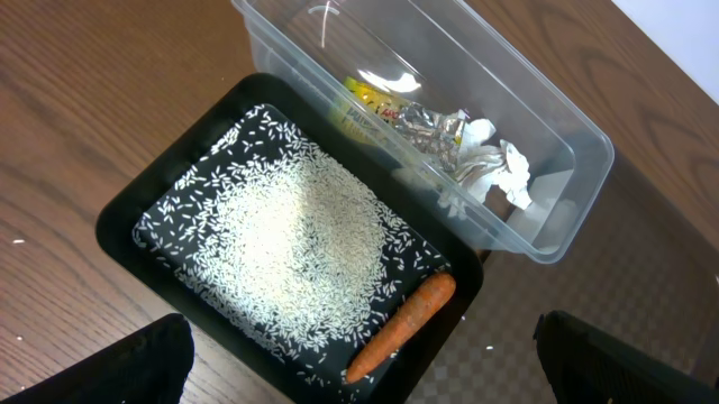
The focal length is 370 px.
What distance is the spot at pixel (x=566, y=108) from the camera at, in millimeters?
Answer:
approximately 305 millimeters
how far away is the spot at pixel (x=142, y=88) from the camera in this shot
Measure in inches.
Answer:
approximately 12.3 inches
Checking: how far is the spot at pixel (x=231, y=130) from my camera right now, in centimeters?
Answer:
approximately 32.5 centimeters
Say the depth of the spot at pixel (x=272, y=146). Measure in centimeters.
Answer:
approximately 33.2 centimeters
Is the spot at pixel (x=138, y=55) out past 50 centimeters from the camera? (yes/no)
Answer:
no
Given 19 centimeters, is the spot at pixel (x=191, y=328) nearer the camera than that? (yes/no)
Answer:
no
